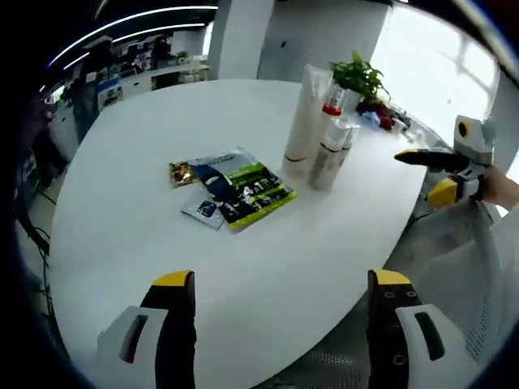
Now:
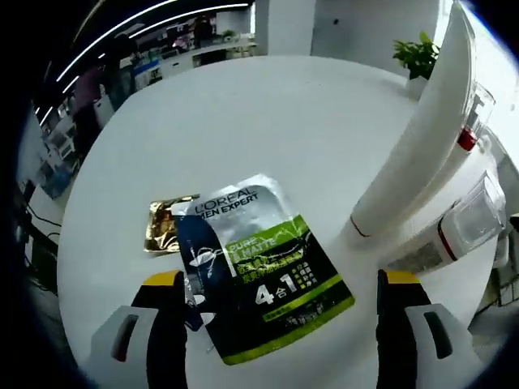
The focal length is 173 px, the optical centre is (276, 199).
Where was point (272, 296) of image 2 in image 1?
[252, 190]
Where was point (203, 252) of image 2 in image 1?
[211, 177]
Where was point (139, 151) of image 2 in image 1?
[143, 142]
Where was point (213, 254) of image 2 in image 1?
[217, 177]
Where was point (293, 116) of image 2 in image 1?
[248, 122]
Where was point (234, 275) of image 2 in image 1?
[231, 184]
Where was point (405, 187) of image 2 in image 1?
[299, 128]
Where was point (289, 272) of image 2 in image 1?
[258, 181]
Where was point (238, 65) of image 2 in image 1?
[201, 88]
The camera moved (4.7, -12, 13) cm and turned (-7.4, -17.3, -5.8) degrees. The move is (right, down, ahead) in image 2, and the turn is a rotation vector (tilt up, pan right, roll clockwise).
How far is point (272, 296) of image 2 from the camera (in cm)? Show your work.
Same point in image 1: (252, 190)
Lens distortion: too large to triangulate
Estimated depth ≈ 11.8 cm
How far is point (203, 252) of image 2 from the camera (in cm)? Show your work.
Same point in image 1: (211, 177)
Lens distortion: too large to triangulate
Estimated depth ≈ 13.4 cm
